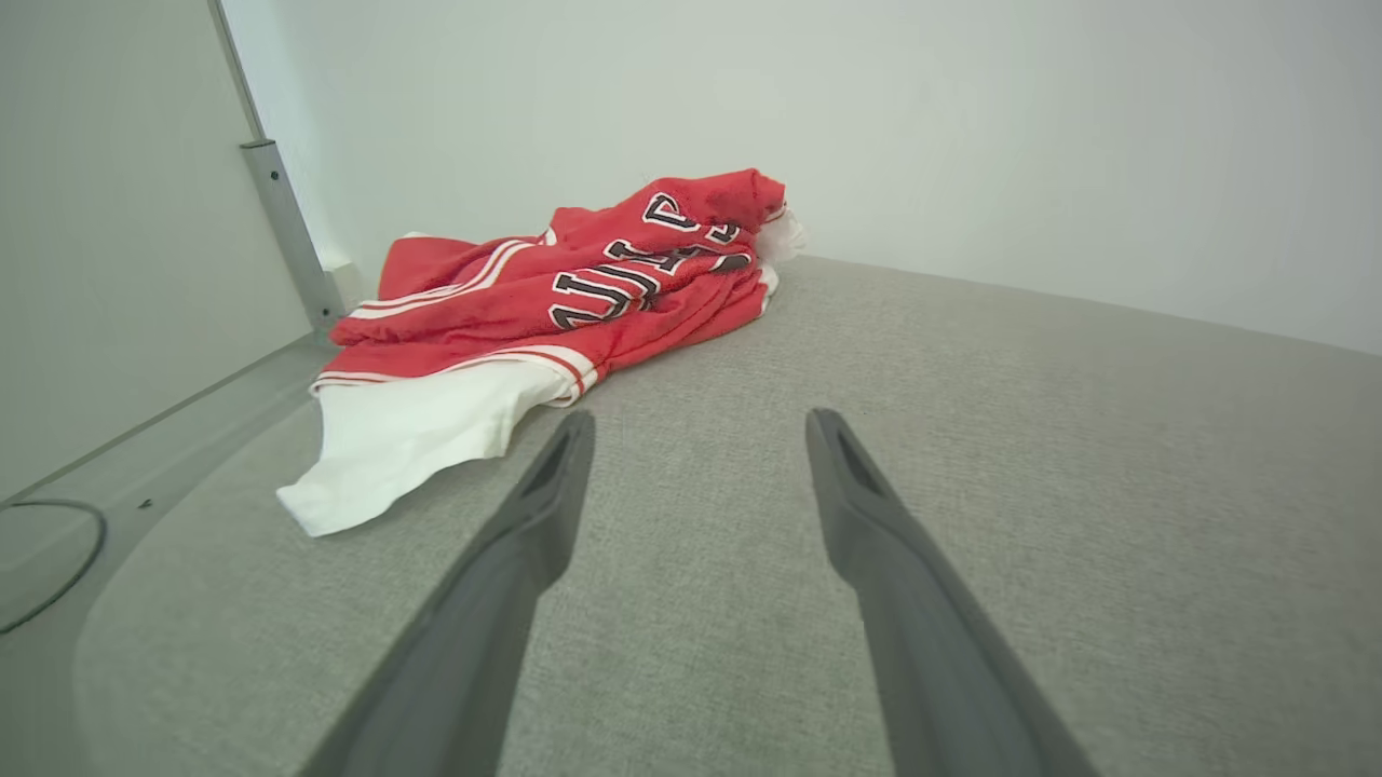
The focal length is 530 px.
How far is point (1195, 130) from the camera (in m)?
0.497
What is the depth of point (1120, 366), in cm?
32.5
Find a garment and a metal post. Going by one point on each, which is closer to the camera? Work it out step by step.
Garment: at (551, 302), depth ≈ 29.8 cm
Metal post: at (285, 233), depth ≈ 79.0 cm
Comparison: 29.8 < 79.0
Closer: garment
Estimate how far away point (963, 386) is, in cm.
30.1
